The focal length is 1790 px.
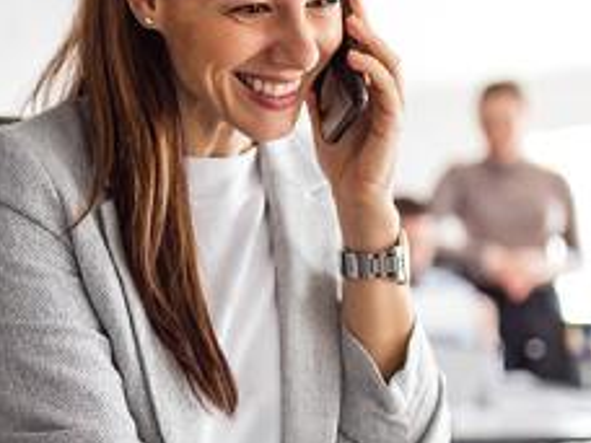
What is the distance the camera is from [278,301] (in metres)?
1.50

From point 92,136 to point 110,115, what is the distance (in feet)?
0.08

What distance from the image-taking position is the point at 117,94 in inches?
58.1

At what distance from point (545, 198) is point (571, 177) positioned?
2.52 m

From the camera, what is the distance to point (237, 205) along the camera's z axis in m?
1.54

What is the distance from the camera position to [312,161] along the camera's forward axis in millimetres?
1617

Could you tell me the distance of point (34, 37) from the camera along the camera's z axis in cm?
958

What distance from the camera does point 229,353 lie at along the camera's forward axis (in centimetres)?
150

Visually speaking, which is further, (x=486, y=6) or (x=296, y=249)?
(x=486, y=6)

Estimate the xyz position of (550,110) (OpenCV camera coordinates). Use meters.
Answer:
(1.33, -0.58, 9.45)

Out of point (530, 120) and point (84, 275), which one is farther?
point (530, 120)

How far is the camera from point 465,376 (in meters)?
3.62

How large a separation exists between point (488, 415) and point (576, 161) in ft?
20.6

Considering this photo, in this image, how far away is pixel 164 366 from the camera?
141 centimetres

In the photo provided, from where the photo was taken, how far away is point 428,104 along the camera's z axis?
10.4 metres

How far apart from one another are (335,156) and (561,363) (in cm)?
294

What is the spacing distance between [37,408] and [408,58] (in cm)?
874

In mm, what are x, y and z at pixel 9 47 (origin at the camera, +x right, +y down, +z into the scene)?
(-1521, -923, 9466)

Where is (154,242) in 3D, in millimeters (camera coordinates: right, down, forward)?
(-113, 16, 1423)

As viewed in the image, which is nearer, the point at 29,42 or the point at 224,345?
the point at 224,345

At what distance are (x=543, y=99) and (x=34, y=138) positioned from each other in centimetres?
822
